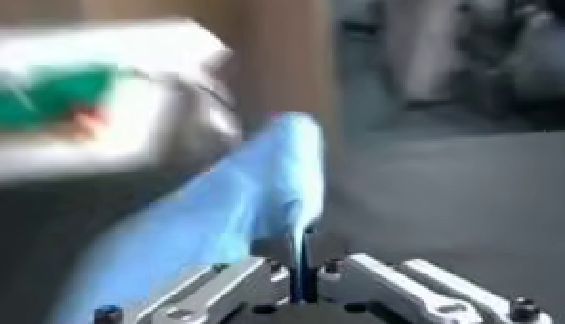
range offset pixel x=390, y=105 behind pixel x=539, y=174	2.20 m
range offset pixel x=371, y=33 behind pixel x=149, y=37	2.58 m
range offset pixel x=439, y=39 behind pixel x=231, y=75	0.49 m
